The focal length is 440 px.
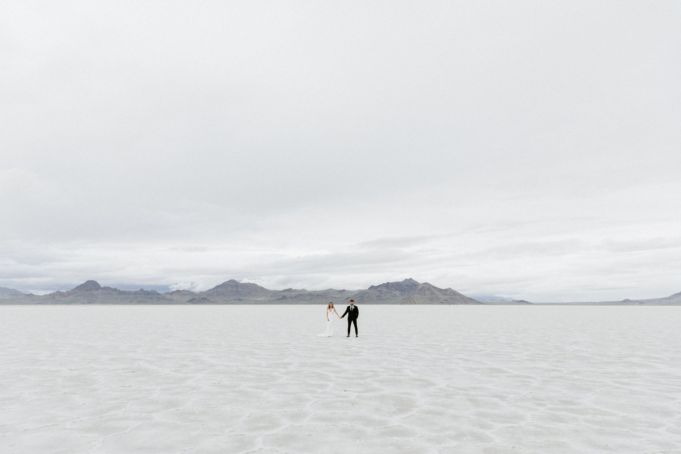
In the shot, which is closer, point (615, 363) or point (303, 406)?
point (303, 406)

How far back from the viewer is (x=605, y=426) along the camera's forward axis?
776 centimetres

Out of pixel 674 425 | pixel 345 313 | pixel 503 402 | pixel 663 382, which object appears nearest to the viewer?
pixel 674 425

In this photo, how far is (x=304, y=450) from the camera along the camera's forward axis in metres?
6.49

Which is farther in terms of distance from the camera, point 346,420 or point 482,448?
point 346,420

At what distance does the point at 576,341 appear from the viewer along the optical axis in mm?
23531

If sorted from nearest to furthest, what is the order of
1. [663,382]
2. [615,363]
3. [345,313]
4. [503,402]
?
[503,402]
[663,382]
[615,363]
[345,313]

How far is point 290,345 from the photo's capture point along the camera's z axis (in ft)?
70.1

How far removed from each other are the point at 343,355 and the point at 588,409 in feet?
31.8

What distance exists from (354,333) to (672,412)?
2079cm

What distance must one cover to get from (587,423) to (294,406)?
558 centimetres

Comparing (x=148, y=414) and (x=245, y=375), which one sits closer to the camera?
(x=148, y=414)

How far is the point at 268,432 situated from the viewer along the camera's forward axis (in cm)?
739

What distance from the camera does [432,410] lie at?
28.8 ft

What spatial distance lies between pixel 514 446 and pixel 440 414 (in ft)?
6.37

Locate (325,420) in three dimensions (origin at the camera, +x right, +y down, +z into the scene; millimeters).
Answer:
(-274, 3574, 8062)

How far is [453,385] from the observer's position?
1121 cm

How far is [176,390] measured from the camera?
10664 mm

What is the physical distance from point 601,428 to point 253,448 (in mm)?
5957

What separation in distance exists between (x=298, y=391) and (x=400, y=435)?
13.0ft

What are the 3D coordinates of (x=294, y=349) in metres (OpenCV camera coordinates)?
(-2.06, 5.48, 19.66)

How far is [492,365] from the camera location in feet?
47.6

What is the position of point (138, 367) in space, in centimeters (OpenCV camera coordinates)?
(-651, 454, 1410)
